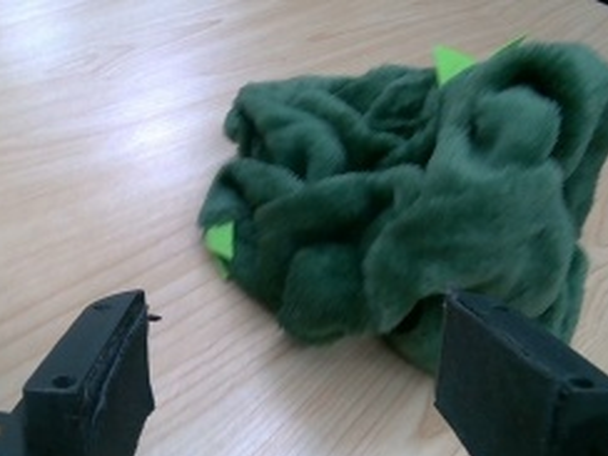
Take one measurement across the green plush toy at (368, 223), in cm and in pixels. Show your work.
Actual size ≈ 13.8 cm
Edge pixels: (211, 246), (593, 191)
Apparent size = sqrt((593 - 211)^2 + (246 - 191)^2) = 386 px
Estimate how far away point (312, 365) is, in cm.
20.1
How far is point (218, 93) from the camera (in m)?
0.311
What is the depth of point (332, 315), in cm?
18.9
